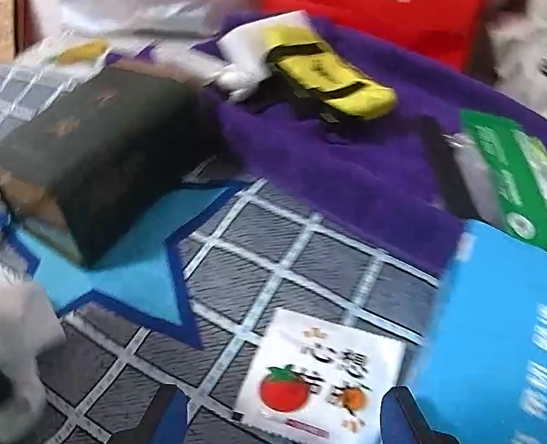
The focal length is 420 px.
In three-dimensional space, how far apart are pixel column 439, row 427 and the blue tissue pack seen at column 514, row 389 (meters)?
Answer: Around 0.033 meters.
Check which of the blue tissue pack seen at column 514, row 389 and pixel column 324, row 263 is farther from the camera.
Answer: Pixel column 324, row 263.
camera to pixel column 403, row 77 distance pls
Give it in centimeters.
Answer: Somewhere near 37.0 centimeters.
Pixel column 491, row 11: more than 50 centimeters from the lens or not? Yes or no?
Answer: No.
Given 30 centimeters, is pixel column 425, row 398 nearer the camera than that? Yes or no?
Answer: Yes.
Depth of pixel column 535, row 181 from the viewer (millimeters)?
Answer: The camera is 245 millimeters from pixel column 535, row 181.
